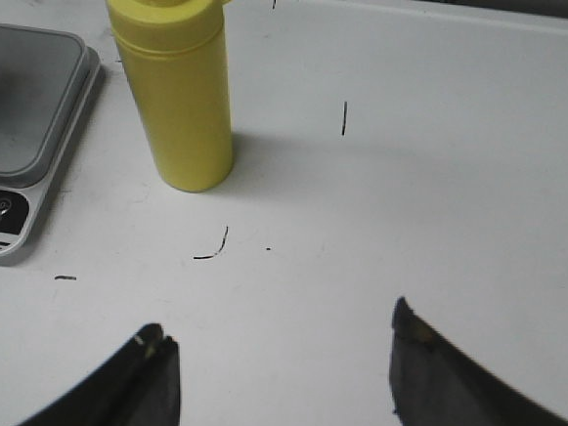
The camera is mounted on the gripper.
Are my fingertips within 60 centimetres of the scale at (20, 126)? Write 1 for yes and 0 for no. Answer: 1
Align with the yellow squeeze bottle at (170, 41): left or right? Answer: Left.
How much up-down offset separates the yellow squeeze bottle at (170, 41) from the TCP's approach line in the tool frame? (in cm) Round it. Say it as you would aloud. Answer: Up by seven centimetres.
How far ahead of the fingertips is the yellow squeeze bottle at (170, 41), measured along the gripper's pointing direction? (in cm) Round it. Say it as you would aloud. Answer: Seventeen centimetres.
